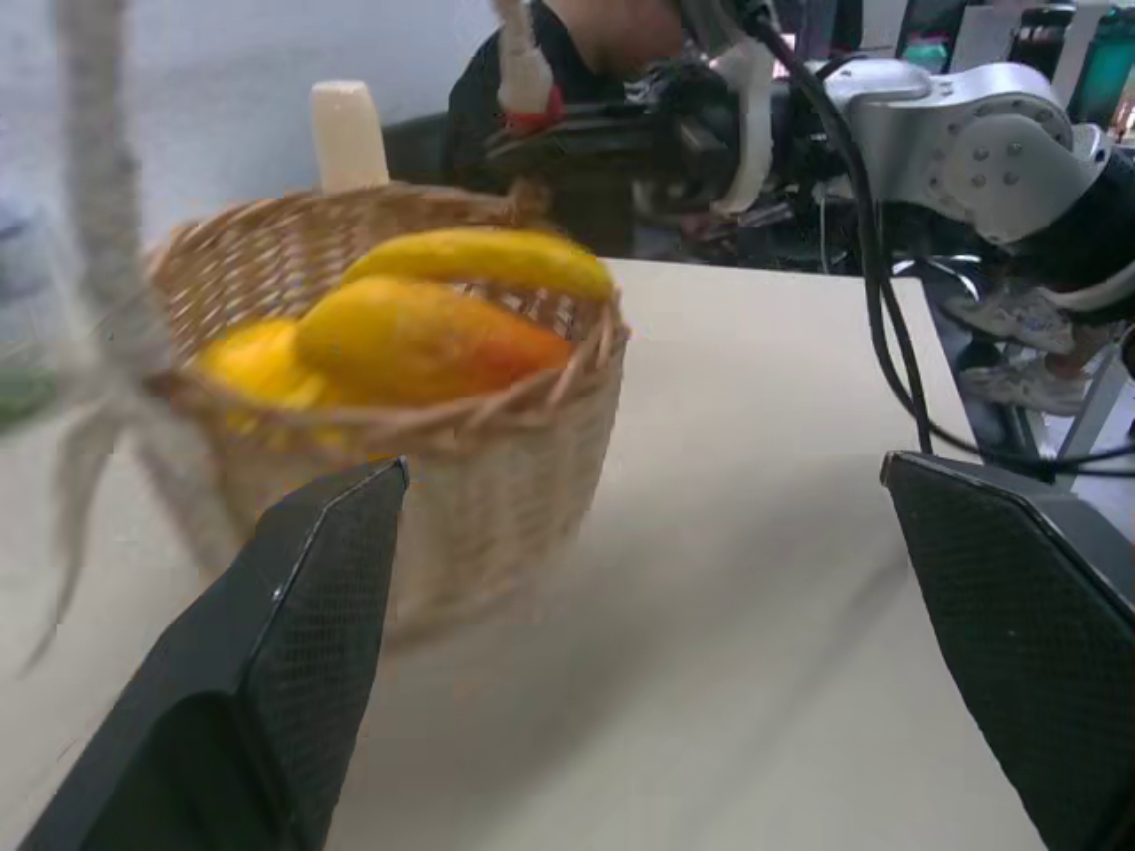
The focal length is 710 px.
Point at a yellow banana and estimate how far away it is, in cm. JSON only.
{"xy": [499, 256], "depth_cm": 28.6}
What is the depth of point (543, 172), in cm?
29.5
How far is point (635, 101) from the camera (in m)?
0.281
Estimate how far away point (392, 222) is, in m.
0.369
